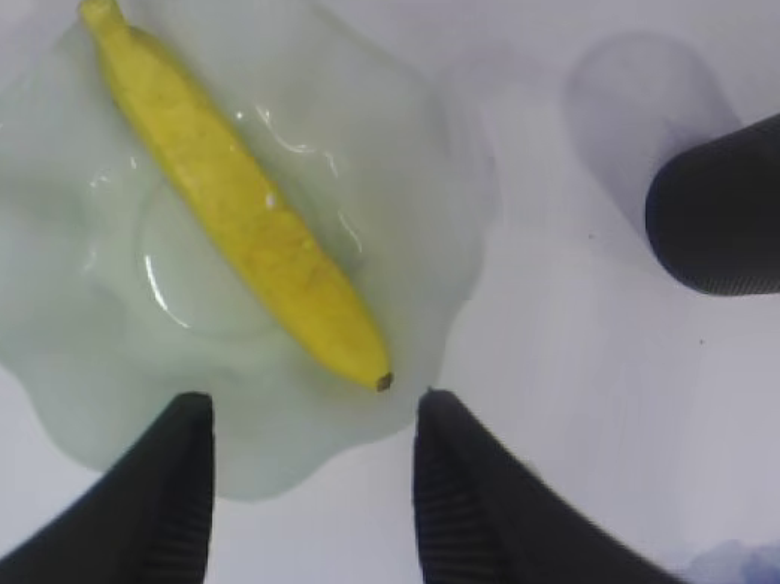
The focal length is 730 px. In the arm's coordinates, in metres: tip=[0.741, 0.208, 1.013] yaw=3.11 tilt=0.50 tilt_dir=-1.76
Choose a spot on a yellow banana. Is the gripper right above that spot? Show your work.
Yellow banana: pixel (266, 242)
Spot straight below the gripper: (267, 376)
Offset right in the image ≈ -0.002 m
Offset up in the image ≈ 0.059 m
Image right, in the arm's axes = (cos(yaw), sin(yaw)) = (cos(3.11), sin(3.11)) = (-1.000, 0.032)
Image up, in the arm's axes = (-sin(yaw), cos(yaw)) = (-0.032, -1.000)
Move = offset right × image right + offset up × image up = -0.002 × (-1.000, 0.032) + 0.059 × (-0.032, -1.000) = (0.000, -0.059) m
Goal = tip + move = (0.741, 0.208) + (0.000, -0.059) = (0.741, 0.149) m
Length of the move = √(0.000² + (-0.059)²) = 0.059 m
Lined up (within 0.02 m)? 0.059 ≥ 0.02, so no
